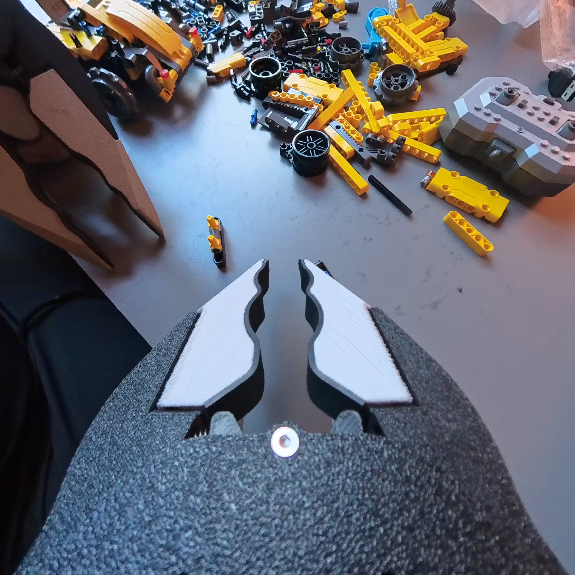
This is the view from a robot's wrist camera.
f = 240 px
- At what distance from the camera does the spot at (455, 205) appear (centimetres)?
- Roughly 19.3 centimetres.
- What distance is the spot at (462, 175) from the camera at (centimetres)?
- It's about 19.4 centimetres away.
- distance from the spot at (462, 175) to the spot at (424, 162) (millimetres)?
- It's about 33 millimetres.
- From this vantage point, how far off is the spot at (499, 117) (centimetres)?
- 17.7 centimetres or so.
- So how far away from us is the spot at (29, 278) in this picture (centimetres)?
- 27.3 centimetres, roughly.
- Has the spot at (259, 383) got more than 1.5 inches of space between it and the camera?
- Yes
